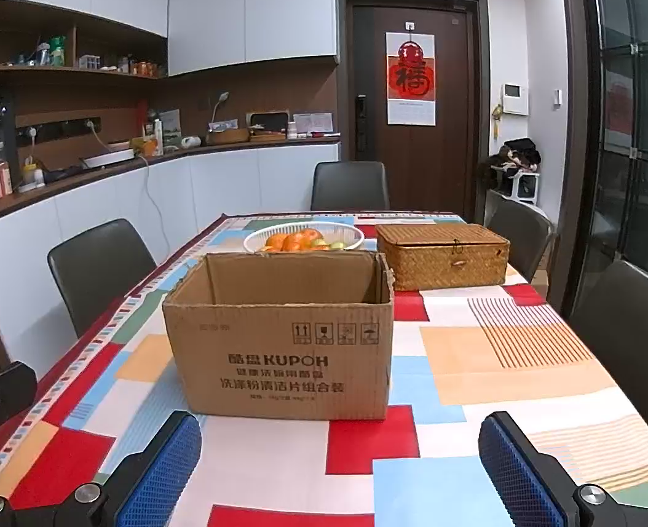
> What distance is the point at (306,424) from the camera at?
About 40 centimetres from the camera.
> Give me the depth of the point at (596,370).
Roughly 43 centimetres.
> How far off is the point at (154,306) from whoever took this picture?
Roughly 69 centimetres from the viewpoint.
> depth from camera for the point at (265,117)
Approximately 229 centimetres.
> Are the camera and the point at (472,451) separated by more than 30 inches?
no
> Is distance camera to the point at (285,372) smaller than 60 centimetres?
yes
